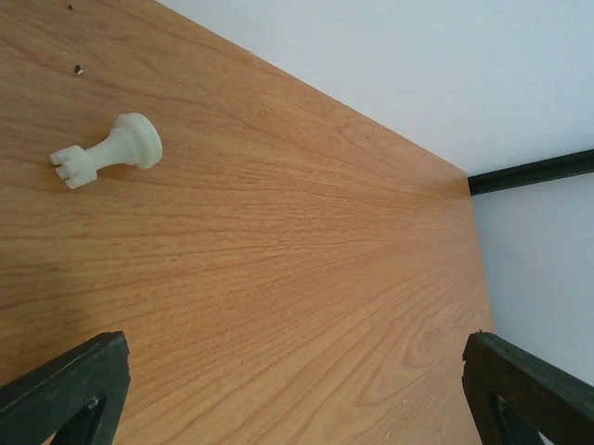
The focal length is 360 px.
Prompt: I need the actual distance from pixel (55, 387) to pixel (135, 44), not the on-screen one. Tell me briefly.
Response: Just about 4.6 inches.

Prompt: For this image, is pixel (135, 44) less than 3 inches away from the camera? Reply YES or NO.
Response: NO

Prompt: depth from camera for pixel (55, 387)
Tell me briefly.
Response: Depth: 2.7 inches.

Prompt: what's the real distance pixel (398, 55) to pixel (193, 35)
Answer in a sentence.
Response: The distance is about 4.5 inches.

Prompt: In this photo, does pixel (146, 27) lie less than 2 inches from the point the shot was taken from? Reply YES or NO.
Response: NO

